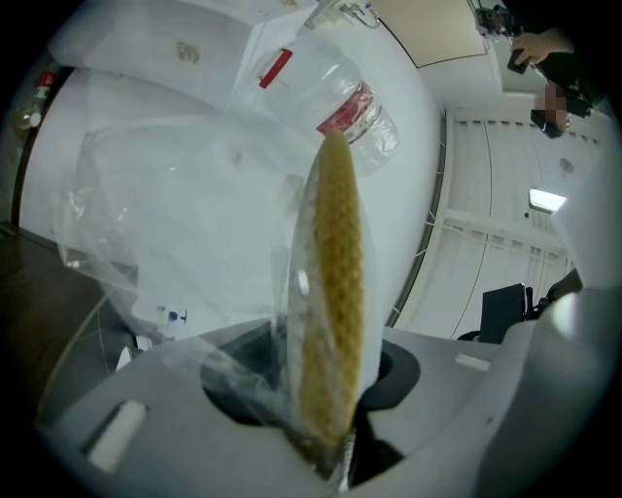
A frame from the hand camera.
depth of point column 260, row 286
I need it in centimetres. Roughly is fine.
Looks like 50 cm.
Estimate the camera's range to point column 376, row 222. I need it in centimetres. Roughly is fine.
83 cm from the camera.
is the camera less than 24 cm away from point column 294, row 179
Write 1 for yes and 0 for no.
0
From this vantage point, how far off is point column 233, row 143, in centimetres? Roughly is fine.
Point column 233, row 143 sits about 34 cm away.
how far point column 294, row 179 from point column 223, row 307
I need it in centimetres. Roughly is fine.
I'd say 51 cm.
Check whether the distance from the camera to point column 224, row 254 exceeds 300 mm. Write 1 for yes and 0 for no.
1
